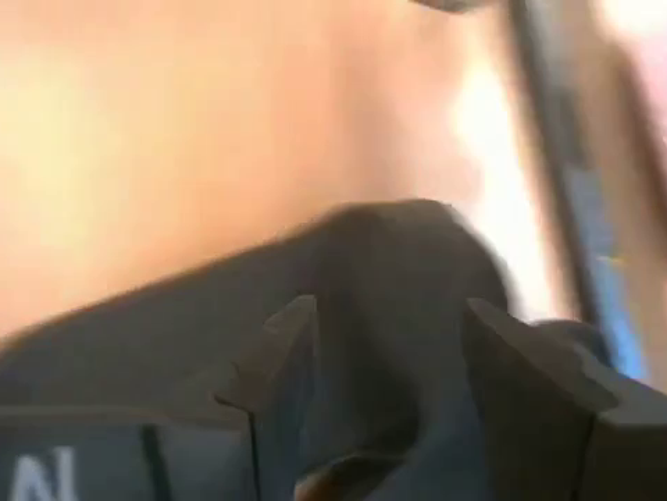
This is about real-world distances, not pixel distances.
distance from the spot at (6, 167) to the spot at (367, 144)? A rough figure will do. -> 189 mm.
Which has more distance from the camera: the spot at (6, 167) or the spot at (368, 393)? -> The spot at (368, 393).
How much extra distance from the camera does the spot at (367, 144) have compared with the spot at (624, 388)? A rough figure will do. -> 225 mm.
Range to the spot at (378, 397)? A rough figure will do. -> 214 mm.
How far is the spot at (368, 393) away from the spot at (378, 397)? A rough figure will do. -> 5 mm.
Please report the distance between the lens and the spot at (438, 121). A rough figure will do. -> 342 mm.
Quick one: depth of the spot at (293, 390)? A rough figure will do. -> 84 mm.
What is the direct line distance between the spot at (624, 388) and the spot at (438, 121)? A rough figure will do. -> 304 mm.
